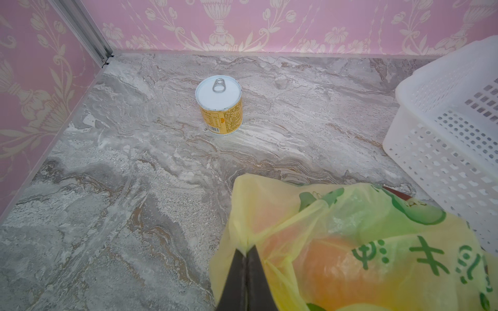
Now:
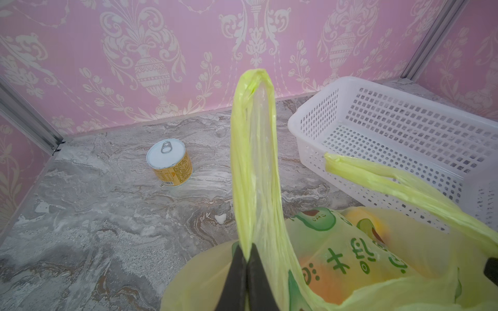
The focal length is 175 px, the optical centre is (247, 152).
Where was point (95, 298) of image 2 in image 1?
[129, 228]
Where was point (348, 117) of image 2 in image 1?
[470, 102]
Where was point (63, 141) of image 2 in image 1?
[112, 54]
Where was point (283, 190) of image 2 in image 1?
[350, 177]
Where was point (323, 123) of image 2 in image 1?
[431, 102]
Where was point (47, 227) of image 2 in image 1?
[92, 141]
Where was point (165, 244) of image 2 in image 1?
[202, 196]
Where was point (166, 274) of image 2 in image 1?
[200, 229]
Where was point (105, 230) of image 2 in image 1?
[144, 162]
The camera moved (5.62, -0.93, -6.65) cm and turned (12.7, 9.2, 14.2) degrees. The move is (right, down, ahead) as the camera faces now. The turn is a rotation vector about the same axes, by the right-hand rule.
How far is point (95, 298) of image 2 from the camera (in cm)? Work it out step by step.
Same point in image 1: (129, 228)
Lens distortion: small, but non-square pixels can throw off triangulation
Estimated depth ≈ 25.2 cm
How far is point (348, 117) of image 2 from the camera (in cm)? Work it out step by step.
Same point in image 1: (470, 102)
Lens distortion: small
With the camera's turn undone = (470, 102) rotated by (-12.7, -9.2, -14.2) degrees = (389, 107)
Shift in x = 389 - 348 = 41 px
Pixels from centre = 389 - 247 = 142 px
Depth = (focal length · move right - pixels from centre · move ahead) / shift = (175 · 5.62 - 142 · (-6.65)) / 41 = (983.5 - (-944.3)) / 41 = 1927.8 / 41 = 47.0 cm
